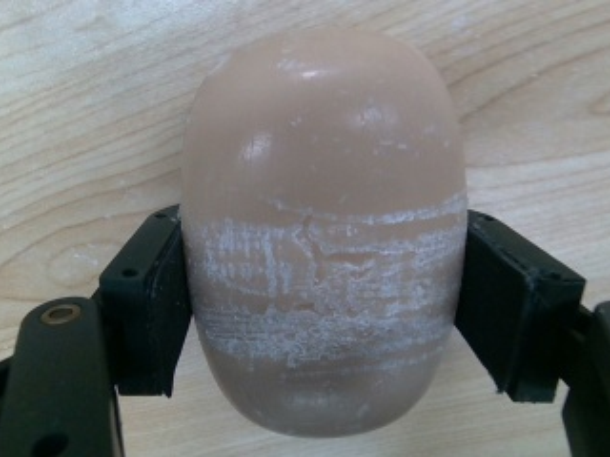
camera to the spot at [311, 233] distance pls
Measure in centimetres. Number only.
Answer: 6.6
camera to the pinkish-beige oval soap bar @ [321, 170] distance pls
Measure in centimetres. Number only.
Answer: 6.3
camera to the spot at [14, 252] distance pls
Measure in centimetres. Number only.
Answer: 10.8
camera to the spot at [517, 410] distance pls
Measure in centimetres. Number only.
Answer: 13.2
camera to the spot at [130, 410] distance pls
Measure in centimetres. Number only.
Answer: 12.9
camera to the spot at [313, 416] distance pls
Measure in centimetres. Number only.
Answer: 8.0
